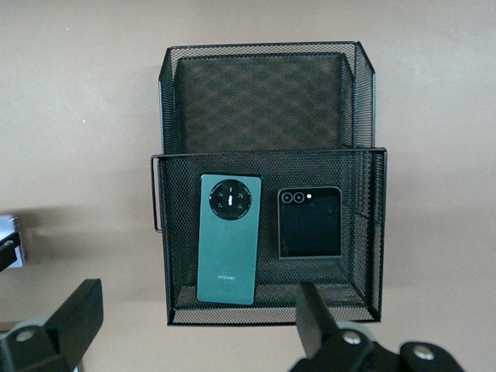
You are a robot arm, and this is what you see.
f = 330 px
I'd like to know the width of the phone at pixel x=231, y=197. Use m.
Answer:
0.066 metres
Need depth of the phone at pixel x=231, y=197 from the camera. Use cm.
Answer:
37.8 centimetres
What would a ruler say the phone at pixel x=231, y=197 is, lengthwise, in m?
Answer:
0.153 metres
